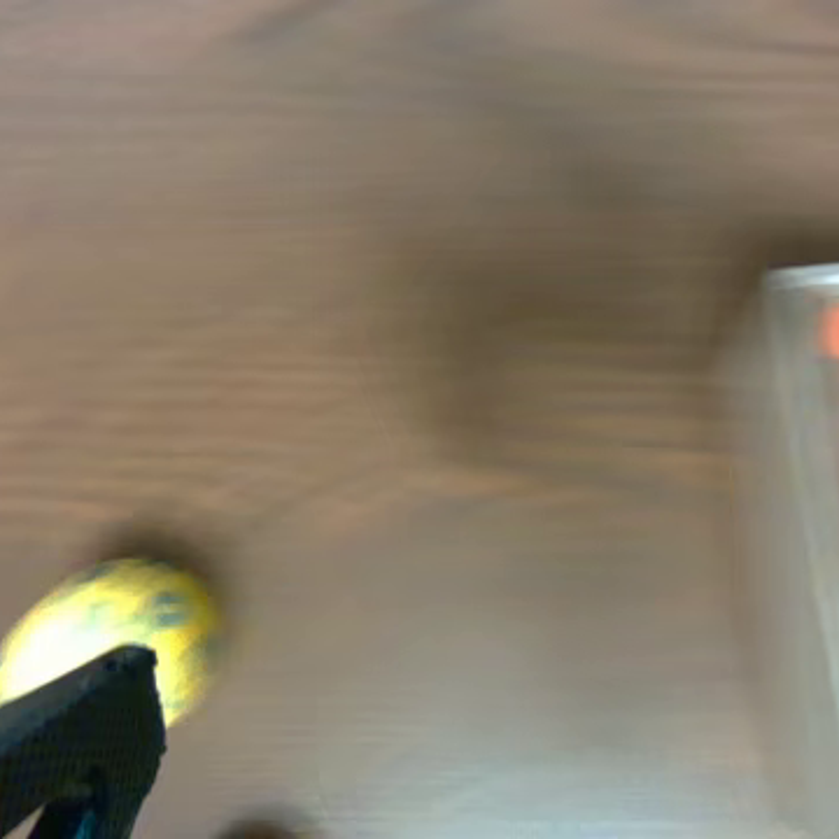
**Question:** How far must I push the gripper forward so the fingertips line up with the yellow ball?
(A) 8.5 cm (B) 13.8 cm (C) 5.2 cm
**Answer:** B

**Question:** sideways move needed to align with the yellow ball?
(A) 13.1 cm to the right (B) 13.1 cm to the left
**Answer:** B

